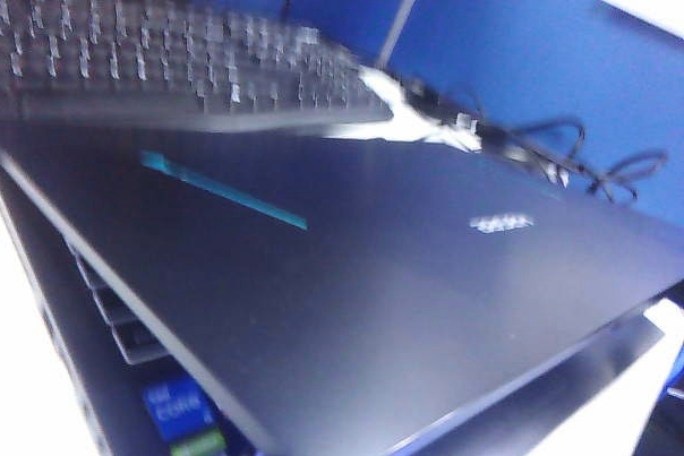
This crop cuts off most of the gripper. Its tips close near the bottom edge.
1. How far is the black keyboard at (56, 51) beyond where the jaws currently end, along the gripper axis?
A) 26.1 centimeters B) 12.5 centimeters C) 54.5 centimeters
A)
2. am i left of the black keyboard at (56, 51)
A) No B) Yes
A)
